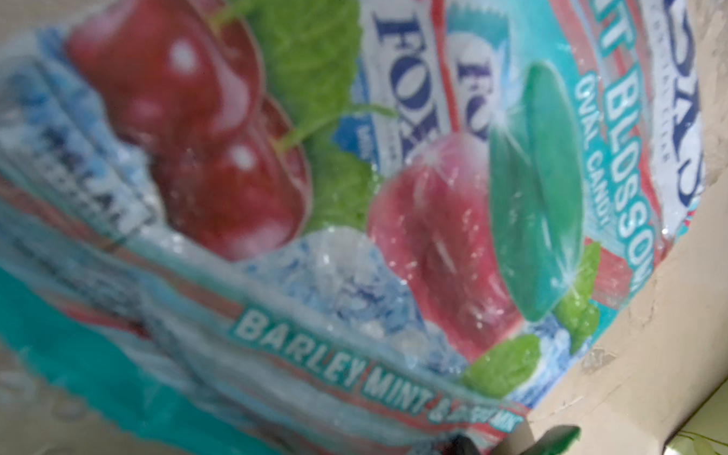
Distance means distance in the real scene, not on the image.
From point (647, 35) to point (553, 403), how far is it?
130 mm

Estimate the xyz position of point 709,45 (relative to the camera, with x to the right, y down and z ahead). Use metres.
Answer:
(0.138, -0.067, 0.141)

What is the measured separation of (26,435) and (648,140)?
5.63 inches

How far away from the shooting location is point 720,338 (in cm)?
22.8

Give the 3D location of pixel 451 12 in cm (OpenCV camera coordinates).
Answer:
(1.5, -3.4, 6.4)

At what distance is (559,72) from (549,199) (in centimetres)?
2.3

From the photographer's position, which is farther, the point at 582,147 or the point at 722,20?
the point at 722,20

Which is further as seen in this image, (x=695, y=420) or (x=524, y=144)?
(x=695, y=420)

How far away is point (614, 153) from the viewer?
0.269 feet

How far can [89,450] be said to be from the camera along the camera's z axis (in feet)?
0.232

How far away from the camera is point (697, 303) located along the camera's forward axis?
0.195 m

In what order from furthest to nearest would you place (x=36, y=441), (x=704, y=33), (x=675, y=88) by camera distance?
1. (x=704, y=33)
2. (x=675, y=88)
3. (x=36, y=441)

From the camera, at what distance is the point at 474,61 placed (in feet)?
0.206

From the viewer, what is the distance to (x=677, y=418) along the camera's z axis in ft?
0.737

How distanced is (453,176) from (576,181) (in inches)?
1.31

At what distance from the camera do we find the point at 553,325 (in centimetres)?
8.3

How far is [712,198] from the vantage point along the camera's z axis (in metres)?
0.173

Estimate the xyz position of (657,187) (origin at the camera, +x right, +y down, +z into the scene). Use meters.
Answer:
(0.078, -0.010, 0.092)

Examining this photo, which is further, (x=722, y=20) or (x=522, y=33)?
(x=722, y=20)

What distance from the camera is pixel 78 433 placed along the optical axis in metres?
0.069

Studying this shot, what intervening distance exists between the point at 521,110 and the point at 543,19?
0.018 meters

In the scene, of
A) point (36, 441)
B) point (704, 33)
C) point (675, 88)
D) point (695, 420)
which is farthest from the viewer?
point (695, 420)

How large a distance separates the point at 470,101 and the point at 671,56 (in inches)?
2.50
